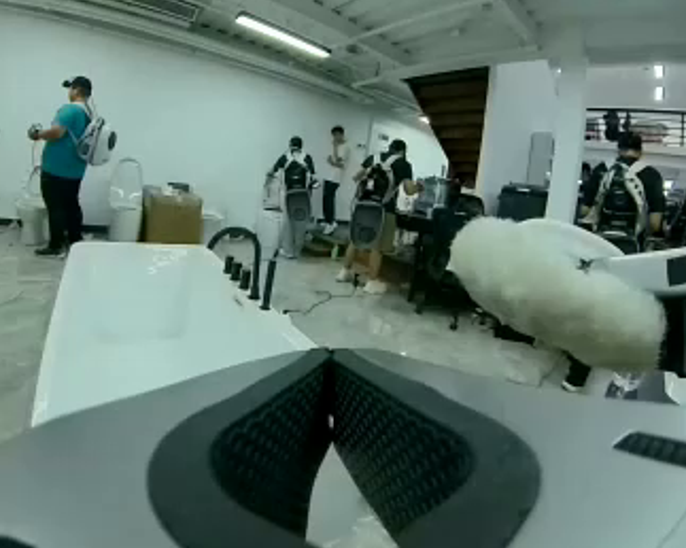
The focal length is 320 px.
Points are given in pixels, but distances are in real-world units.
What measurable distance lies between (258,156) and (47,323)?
10.924 feet

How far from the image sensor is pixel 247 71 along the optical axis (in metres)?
3.592

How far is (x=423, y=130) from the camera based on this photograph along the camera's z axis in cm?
551.0

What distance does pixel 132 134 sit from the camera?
2.997 meters

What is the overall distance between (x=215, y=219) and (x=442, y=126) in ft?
11.461

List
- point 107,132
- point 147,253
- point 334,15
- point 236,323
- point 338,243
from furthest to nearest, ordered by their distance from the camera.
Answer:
point 338,243 > point 334,15 > point 107,132 > point 147,253 > point 236,323

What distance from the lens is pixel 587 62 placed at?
2.061 m

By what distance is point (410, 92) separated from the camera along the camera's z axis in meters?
4.401

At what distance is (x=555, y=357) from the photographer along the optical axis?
2.353m

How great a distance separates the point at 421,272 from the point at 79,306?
2712mm

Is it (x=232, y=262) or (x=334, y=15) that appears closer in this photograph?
(x=232, y=262)

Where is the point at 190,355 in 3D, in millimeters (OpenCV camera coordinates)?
(-726, 418, 1486)

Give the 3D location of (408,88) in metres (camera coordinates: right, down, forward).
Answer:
(1.018, -2.700, 4.169)

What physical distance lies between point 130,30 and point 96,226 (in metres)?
2.284

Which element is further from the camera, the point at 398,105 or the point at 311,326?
the point at 398,105

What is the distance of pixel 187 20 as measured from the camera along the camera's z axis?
7.975 feet

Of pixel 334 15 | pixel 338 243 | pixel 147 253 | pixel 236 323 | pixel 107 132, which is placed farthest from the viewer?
pixel 338 243

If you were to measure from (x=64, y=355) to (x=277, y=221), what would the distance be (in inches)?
134.55

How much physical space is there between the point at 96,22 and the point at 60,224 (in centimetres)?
225.4

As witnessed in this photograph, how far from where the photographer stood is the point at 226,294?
1.348 meters

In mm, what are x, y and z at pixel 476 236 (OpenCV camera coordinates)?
(103, -26, 239)

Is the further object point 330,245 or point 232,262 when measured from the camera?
point 330,245

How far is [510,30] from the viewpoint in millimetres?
2387
